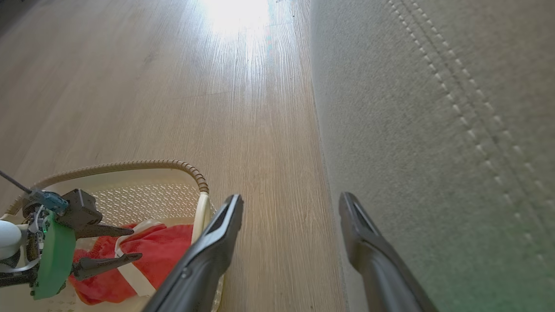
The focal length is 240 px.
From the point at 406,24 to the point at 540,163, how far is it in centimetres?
10.3

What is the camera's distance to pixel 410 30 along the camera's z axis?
0.432 ft

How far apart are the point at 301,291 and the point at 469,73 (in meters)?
0.36

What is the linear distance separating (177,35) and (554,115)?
3.124 ft

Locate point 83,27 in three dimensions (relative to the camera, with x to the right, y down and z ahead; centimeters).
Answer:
(-77.4, -51.2, 97.6)

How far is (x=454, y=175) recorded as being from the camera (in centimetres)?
9.6

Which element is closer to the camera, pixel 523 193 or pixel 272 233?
pixel 523 193

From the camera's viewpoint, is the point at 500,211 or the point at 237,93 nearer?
the point at 500,211

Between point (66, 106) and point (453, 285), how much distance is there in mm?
930

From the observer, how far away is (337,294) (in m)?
0.35

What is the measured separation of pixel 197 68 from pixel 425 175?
716 millimetres

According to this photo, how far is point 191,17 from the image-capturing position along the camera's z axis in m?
0.89

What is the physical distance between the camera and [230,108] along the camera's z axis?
0.60 m

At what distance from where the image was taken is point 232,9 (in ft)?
2.90

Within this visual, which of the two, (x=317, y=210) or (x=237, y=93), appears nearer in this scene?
(x=317, y=210)

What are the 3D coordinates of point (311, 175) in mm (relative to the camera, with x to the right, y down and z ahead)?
(68, 39, 469)

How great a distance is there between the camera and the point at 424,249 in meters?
0.11

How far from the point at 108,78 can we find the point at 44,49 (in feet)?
1.52

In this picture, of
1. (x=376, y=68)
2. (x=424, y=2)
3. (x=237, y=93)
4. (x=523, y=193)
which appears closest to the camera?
(x=523, y=193)

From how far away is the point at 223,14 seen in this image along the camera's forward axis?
87.1 centimetres

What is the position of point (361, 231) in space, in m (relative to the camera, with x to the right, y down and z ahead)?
(0.029, 0.026, 0.082)

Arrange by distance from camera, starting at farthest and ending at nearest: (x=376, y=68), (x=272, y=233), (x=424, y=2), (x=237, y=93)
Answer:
1. (x=237, y=93)
2. (x=272, y=233)
3. (x=376, y=68)
4. (x=424, y=2)

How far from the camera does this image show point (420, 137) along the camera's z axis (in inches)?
4.58
